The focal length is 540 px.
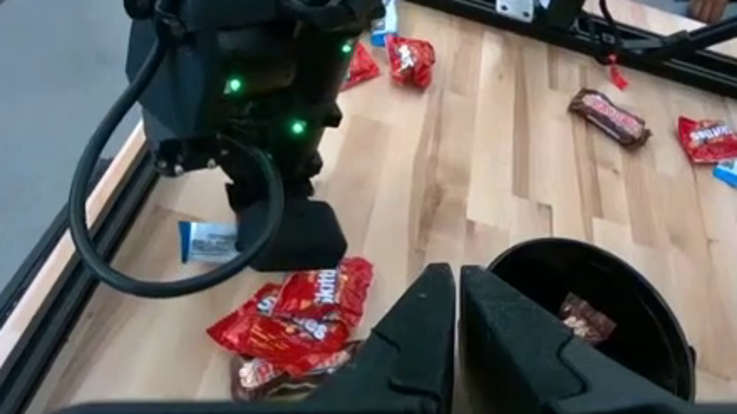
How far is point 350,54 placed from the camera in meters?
0.32

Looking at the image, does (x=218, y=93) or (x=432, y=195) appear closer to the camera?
(x=218, y=93)

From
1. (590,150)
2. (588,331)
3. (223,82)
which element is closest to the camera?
(223,82)

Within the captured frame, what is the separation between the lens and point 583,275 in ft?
1.25

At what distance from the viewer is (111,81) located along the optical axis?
1.65 metres

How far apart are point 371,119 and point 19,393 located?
367 millimetres

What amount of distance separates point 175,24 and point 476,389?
0.22 metres

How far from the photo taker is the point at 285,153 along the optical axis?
35.2cm

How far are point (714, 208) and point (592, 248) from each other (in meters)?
0.32

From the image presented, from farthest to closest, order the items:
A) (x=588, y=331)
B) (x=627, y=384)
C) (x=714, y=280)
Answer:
(x=714, y=280)
(x=588, y=331)
(x=627, y=384)

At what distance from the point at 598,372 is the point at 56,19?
6.838 feet

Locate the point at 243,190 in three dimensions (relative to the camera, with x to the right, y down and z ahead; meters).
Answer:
(-0.082, -0.011, 0.368)

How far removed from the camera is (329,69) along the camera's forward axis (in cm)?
31.5

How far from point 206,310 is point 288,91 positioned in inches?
7.58

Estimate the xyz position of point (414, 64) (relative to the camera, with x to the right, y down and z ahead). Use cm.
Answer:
(5.1, -15.7, 59.3)

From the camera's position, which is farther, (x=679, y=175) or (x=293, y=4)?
(x=679, y=175)

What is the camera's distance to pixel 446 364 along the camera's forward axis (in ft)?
0.22

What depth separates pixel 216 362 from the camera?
15.58 inches

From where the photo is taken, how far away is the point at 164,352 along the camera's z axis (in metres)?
0.39

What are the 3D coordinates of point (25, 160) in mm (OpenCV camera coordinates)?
(-876, -122, 1448)

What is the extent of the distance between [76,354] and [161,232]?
0.11 metres

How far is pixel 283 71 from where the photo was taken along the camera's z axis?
285 mm

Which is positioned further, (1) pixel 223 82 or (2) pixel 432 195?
(2) pixel 432 195
